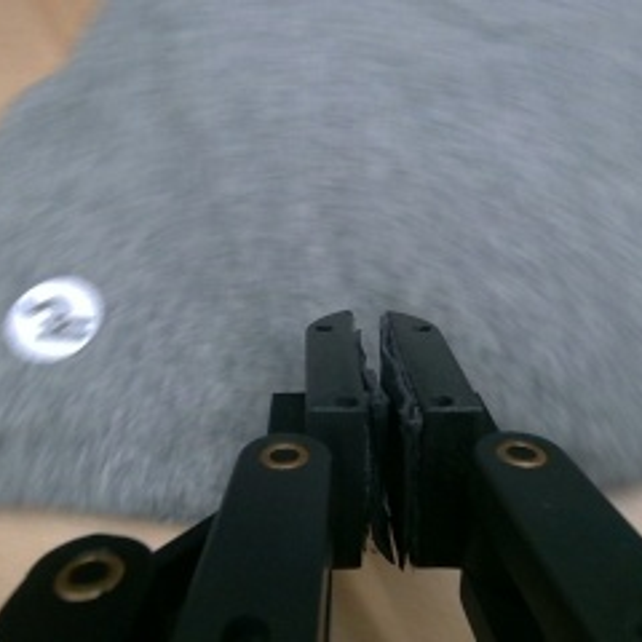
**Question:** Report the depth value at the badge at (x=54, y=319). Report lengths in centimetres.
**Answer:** 12.1 cm

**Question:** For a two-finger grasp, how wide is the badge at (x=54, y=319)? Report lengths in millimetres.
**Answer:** 20 mm

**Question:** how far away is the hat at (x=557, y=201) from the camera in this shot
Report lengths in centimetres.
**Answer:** 13.1 cm

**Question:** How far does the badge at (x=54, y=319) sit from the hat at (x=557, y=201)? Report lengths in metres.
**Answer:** 0.112 m

